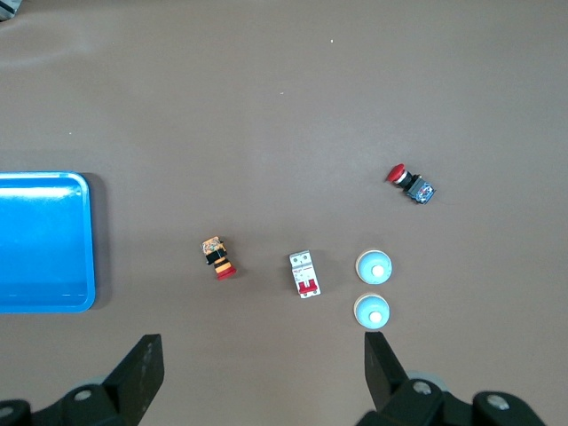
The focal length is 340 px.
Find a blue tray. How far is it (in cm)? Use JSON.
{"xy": [46, 232], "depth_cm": 65.4}
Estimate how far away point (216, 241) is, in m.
0.622
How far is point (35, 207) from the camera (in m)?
0.649
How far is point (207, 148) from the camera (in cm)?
63.2
